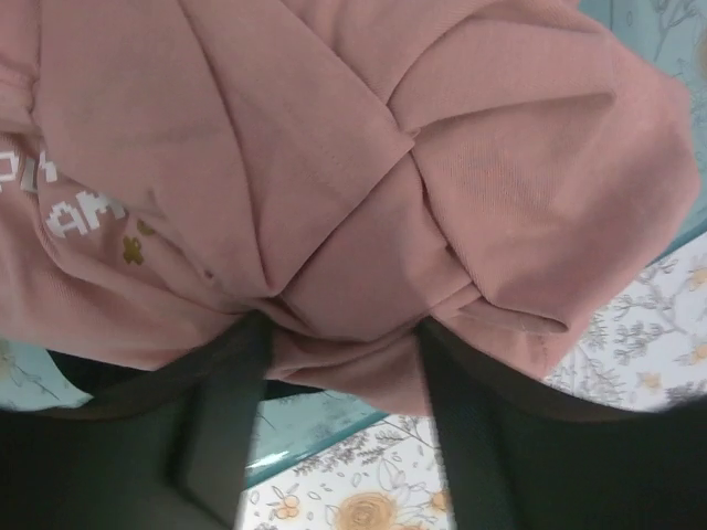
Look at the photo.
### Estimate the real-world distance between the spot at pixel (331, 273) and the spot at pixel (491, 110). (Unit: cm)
The distance is about 6.5 centimetres.

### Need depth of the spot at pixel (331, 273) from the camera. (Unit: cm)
It's about 13.3 centimetres away.

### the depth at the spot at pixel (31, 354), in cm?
Estimated at 21.3 centimetres.

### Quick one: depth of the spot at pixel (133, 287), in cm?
Approximately 14.4 centimetres.

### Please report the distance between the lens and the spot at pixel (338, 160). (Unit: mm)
Looks like 122 millimetres.

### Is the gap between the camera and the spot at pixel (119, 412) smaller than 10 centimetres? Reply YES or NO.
YES.

